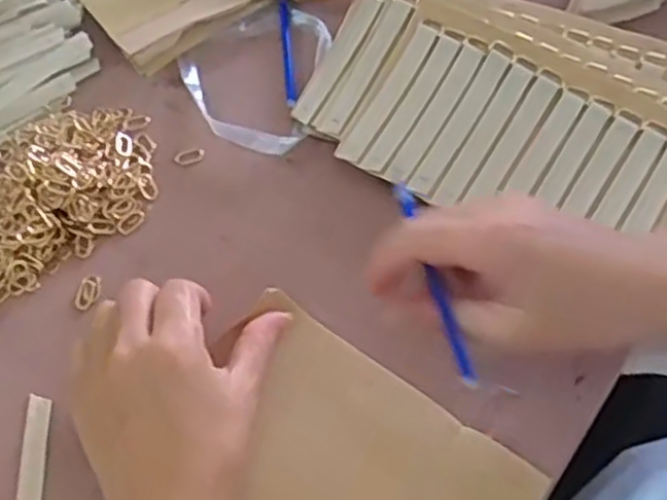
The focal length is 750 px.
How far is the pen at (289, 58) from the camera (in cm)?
51.3
